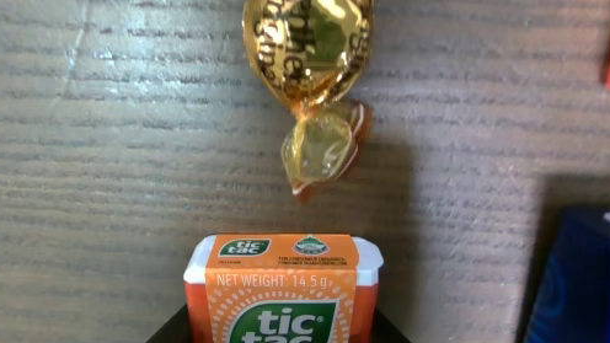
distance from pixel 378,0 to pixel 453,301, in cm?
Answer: Approx. 7.8 cm.
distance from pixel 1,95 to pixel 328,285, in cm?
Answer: Approx. 8.7 cm.
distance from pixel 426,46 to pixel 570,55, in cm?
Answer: Approx. 3.2 cm.
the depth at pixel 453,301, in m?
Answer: Approx. 0.108 m.
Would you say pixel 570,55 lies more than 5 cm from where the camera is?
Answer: Yes.
